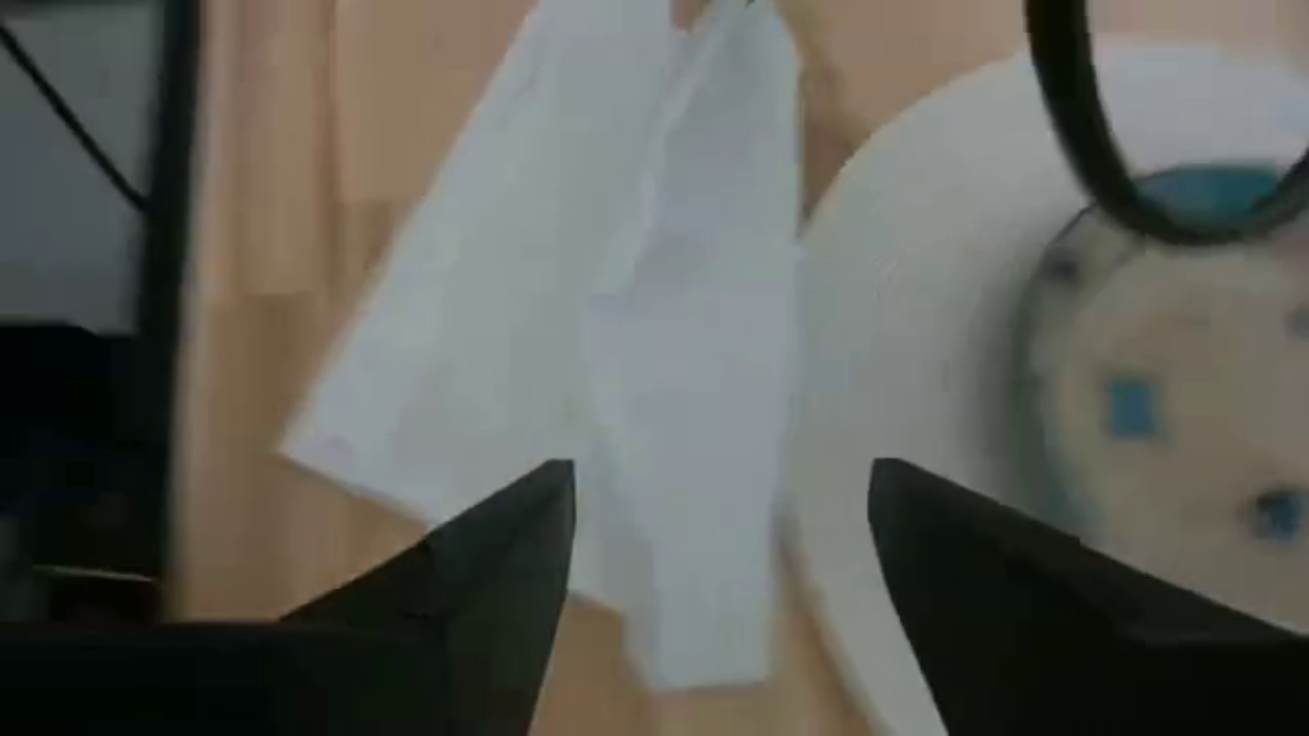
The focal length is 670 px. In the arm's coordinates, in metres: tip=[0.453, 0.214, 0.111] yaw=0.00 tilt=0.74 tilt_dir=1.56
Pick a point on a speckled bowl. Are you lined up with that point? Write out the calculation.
Speckled bowl: pixel (1177, 379)
Going straight down, the gripper lands at: (685, 561)
Error right in the picture ≈ 0.179 m
Error up in the picture ≈ 0.063 m
Picture right, in the arm's axes = (cos(yaw), sin(yaw)) = (cos(0.00), sin(0.00)) = (1.000, 0.000)
Picture up, in the arm's axes = (-sin(yaw), cos(yaw)) = (0.000, 1.000)
Move = error right × picture right + error up × picture up = 0.179 × (1.000, 0.000) + 0.063 × (0.000, 1.000) = (0.179, 0.063) m
Target = tip + move = (0.453, 0.214) + (0.179, 0.063) = (0.632, 0.277) m
Distance to move = √(0.179² + 0.063²) = 0.190 m
Lined up (within 0.02 m)? 0.190 ≥ 0.02, so no
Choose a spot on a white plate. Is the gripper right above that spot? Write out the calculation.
White plate: pixel (900, 387)
Going straight down, the gripper lands at: (685, 561)
Error right in the picture ≈ 0.078 m
Error up in the picture ≈ 0.061 m
Picture right, in the arm's axes = (cos(yaw), sin(yaw)) = (cos(0.00), sin(0.00)) = (1.000, 0.000)
Picture up, in the arm's axes = (-sin(yaw), cos(yaw)) = (0.000, 1.000)
Move = error right × picture right + error up × picture up = 0.078 × (1.000, 0.000) + 0.061 × (0.000, 1.000) = (0.078, 0.061) m
Target = tip + move = (0.453, 0.214) + (0.078, 0.061) = (0.531, 0.275) m
Distance to move = √(0.078² + 0.061²) = 0.099 m
Lined up (within 0.02 m)? 0.099 ≥ 0.02, so no
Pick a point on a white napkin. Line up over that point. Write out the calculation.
White napkin: pixel (594, 369)
Going straight down, the gripper lands at: (685, 561)
Error right in the picture ≈ -0.032 m
Error up in the picture ≈ 0.065 m
Picture right, in the arm's axes = (cos(yaw), sin(yaw)) = (cos(0.00), sin(0.00)) = (1.000, 0.000)
Picture up, in the arm's axes = (-sin(yaw), cos(yaw)) = (0.000, 1.000)
Move = error right × picture right + error up × picture up = -0.032 × (1.000, 0.000) + 0.065 × (0.000, 1.000) = (-0.032, 0.065) m
Target = tip + move = (0.453, 0.214) + (-0.032, 0.065) = (0.421, 0.279) m
Distance to move = √((-0.032)² + 0.065²) = 0.072 m
Lined up before the move (within 0.02 m)? 0.072 ≥ 0.02, so no
